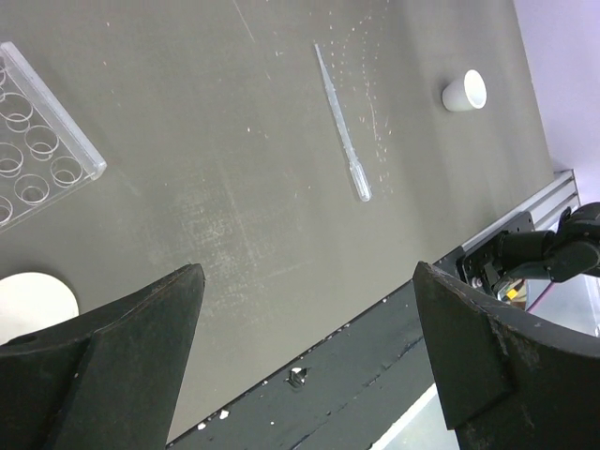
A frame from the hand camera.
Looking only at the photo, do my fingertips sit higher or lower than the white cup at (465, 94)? lower
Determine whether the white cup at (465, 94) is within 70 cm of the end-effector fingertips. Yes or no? yes
